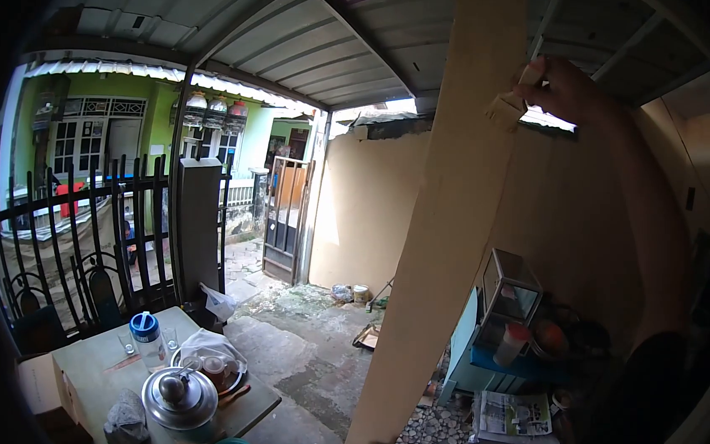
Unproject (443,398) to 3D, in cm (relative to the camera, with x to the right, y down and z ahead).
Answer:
(67.9, 142.9, 162.1)

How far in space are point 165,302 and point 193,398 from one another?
1499mm

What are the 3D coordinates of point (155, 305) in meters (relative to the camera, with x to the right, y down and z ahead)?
(-1.574, 0.634, 1.470)

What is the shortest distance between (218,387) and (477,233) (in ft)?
3.399

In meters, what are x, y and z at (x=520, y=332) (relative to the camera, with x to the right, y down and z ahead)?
(1.029, 0.705, 1.265)

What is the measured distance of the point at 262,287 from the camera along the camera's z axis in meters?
4.018

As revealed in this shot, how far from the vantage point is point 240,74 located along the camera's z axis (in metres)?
1.809

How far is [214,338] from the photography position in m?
0.926

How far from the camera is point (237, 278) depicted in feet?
13.925

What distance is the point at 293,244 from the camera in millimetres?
3948

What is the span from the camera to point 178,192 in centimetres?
149.4

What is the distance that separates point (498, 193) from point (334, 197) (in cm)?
305.5

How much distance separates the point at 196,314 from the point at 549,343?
2617 mm

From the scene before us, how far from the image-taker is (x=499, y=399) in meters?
1.271

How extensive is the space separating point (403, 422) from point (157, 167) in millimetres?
1873

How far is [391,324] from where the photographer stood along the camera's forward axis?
463 millimetres

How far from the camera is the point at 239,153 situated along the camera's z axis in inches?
235.36
